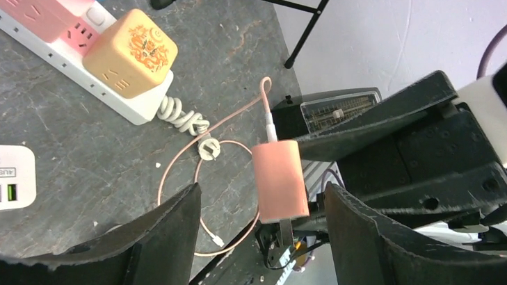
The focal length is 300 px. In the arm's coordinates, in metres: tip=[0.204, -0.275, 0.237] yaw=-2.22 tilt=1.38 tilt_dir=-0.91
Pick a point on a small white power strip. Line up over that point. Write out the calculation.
Small white power strip: pixel (1, 164)
Spot straight below the gripper: (66, 226)
Error right in the image ≈ -0.065 m
Error up in the image ≈ 0.036 m
Image right, in the arm's axes = (cos(yaw), sin(yaw)) = (cos(-2.22), sin(-2.22)) = (-0.605, -0.797)
Image up, in the arm's axes = (-sin(yaw), cos(yaw)) = (0.797, -0.605)
Move = error right × image right + error up × image up = -0.065 × (-0.605, -0.797) + 0.036 × (0.797, -0.605) = (0.068, 0.030) m
New position = tip + move = (0.204, -0.275) + (0.068, 0.030) = (0.272, -0.245) m
Length of the move = √(0.068² + 0.030²) = 0.074 m
Lined up already (within 0.02 m)? 0.074 ≥ 0.02, so no
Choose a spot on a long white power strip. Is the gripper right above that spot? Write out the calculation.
Long white power strip: pixel (138, 108)
Spot straight below the gripper: (66, 226)
Error right in the image ≈ 0.030 m
Error up in the image ≈ 0.126 m
Image right, in the arm's axes = (cos(yaw), sin(yaw)) = (cos(-2.22), sin(-2.22)) = (-0.605, -0.797)
Image up, in the arm's axes = (-sin(yaw), cos(yaw)) = (0.797, -0.605)
Move = error right × image right + error up × image up = 0.030 × (-0.605, -0.797) + 0.126 × (0.797, -0.605) = (0.082, -0.100) m
New position = tip + move = (0.204, -0.275) + (0.082, -0.100) = (0.286, -0.375) m
Length of the move = √(0.082² + (-0.100)²) = 0.129 m
Lined up (within 0.02 m)? 0.129 ≥ 0.02, so no
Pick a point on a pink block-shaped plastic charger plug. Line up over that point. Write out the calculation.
Pink block-shaped plastic charger plug: pixel (46, 6)
Spot straight below the gripper: (66, 226)
Error right in the image ≈ -0.079 m
Error up in the image ≈ 0.150 m
Image right, in the arm's axes = (cos(yaw), sin(yaw)) = (cos(-2.22), sin(-2.22)) = (-0.605, -0.797)
Image up, in the arm's axes = (-sin(yaw), cos(yaw)) = (0.797, -0.605)
Move = error right × image right + error up × image up = -0.079 × (-0.605, -0.797) + 0.150 × (0.797, -0.605) = (0.167, -0.028) m
New position = tip + move = (0.204, -0.275) + (0.167, -0.028) = (0.371, -0.303) m
Length of the move = √(0.167² + (-0.028)²) = 0.169 m
Lined up already (within 0.02 m)? 0.169 ≥ 0.02, so no
